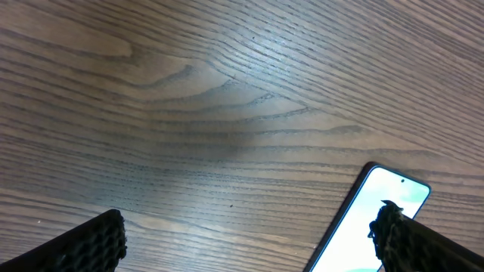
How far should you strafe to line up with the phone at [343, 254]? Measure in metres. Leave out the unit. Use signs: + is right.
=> +0.099
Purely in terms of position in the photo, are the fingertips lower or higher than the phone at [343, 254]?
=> higher
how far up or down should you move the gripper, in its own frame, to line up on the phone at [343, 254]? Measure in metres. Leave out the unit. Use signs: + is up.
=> -0.136
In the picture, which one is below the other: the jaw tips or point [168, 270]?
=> point [168, 270]
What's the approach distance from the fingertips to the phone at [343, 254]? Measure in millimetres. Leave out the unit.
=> 93
